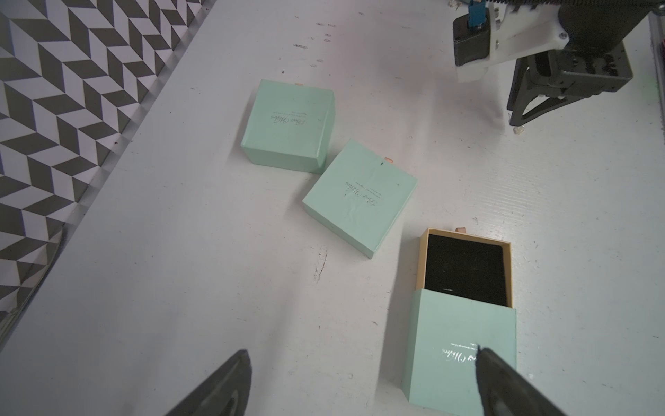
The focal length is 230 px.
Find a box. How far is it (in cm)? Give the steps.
Position in the image: (292, 117)
Edge pixels: (281, 167), (295, 84)
Apparent size = sqrt((295 - 281)**2 + (167 - 84)**2) = 84 px
Actual size ~ 9.4 cm
Depth = focal length * actual size / apparent size = 230 * 9.4 / 84 = 25.7 cm
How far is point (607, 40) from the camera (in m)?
0.190
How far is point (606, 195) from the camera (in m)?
0.282
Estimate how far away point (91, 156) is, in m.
0.292
